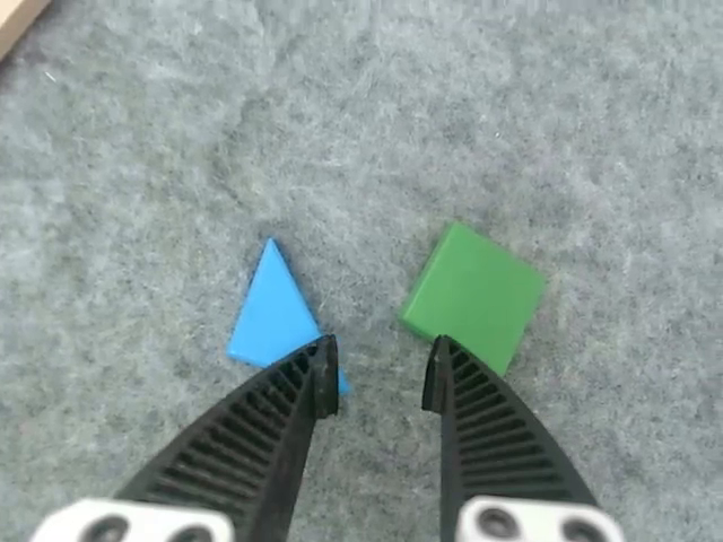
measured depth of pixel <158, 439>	135 mm
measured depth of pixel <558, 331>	170 mm
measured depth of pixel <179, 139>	148 mm
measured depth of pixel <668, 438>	174 mm
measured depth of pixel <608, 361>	173 mm
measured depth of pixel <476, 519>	72 mm
